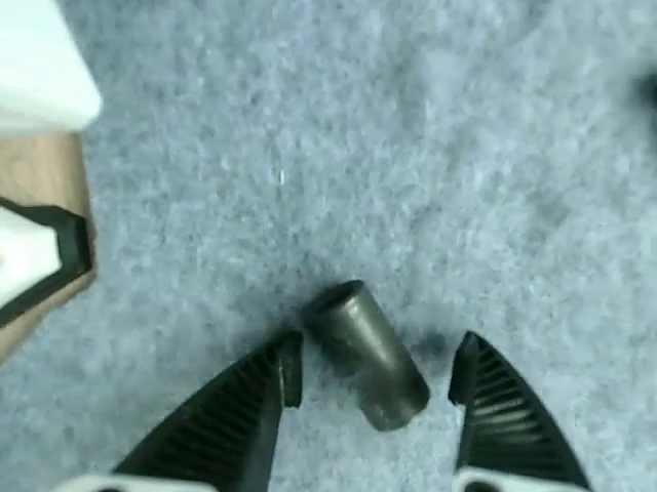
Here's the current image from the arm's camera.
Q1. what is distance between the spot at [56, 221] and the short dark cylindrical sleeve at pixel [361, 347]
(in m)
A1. 0.079 metres.

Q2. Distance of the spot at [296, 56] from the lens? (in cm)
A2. 11.3 centimetres.

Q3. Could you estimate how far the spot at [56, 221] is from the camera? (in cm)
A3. 11.1 centimetres.

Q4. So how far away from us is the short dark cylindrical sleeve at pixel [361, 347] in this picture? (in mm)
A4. 109 millimetres.

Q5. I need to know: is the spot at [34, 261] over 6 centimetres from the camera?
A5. Yes.

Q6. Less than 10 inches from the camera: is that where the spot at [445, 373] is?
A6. Yes.

